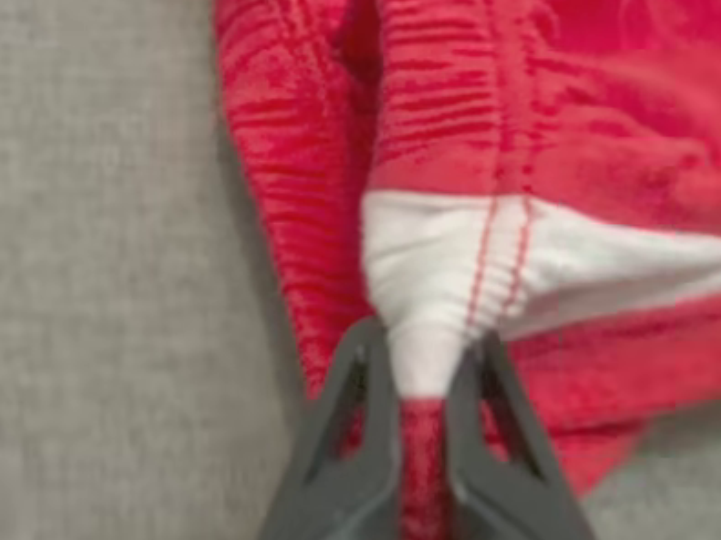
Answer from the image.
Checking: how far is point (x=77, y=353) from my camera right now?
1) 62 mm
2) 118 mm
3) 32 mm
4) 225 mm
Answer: 2
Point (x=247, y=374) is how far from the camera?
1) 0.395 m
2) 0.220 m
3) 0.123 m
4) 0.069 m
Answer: 3
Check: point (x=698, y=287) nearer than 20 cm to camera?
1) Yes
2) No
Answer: 1
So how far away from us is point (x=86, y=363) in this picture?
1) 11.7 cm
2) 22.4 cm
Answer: 1
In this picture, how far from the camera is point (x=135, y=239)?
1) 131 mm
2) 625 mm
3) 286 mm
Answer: 1
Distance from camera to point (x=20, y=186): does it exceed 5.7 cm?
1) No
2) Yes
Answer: 2
